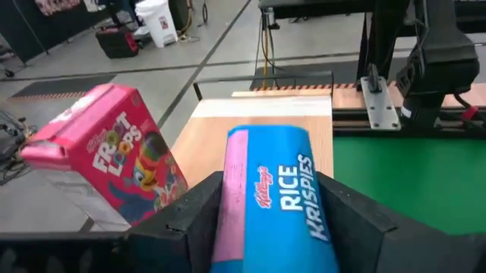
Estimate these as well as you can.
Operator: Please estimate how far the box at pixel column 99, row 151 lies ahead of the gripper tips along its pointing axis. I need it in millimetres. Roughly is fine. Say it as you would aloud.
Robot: forty-eight millimetres
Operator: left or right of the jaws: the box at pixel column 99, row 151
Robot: left
